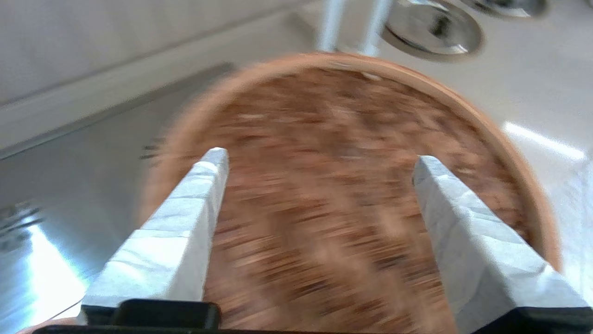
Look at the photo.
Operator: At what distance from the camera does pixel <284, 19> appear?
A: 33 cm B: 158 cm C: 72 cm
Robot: C
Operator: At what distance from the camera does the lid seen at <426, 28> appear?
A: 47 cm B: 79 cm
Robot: B
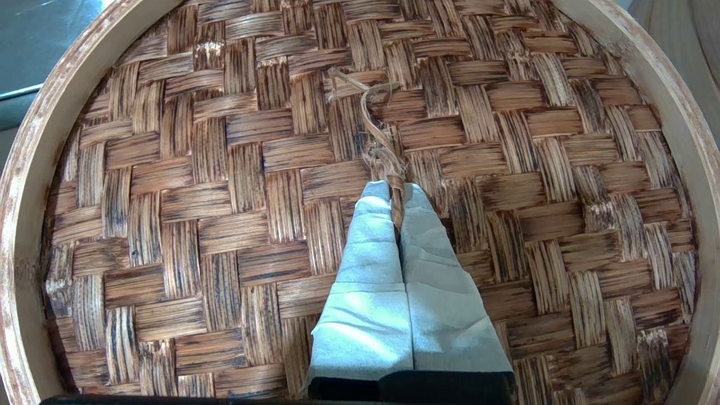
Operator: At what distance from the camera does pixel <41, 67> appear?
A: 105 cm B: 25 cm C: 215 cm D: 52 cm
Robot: B
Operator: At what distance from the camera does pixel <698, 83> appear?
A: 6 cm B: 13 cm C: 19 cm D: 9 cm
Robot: C
